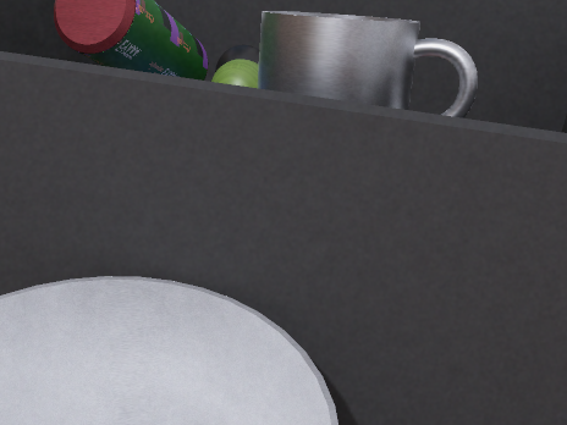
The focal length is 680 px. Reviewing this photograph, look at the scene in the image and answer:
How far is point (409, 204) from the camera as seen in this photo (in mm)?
304

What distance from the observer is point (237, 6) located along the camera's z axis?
57.9cm

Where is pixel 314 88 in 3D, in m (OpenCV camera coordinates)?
(0.017, -0.067, 0.372)

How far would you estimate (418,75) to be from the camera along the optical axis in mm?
568

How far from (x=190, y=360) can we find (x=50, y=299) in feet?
0.268

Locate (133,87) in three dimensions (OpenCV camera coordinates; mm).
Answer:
(-69, -57, 311)

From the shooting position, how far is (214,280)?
1.155 feet

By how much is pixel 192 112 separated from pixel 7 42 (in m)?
0.206

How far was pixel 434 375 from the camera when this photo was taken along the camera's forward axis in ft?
1.130

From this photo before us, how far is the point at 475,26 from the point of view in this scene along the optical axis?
539 millimetres

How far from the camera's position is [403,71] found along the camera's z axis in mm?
384

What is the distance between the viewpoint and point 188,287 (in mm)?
350

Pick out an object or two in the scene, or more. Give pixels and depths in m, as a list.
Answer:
- can (124, 26): 0.389 m
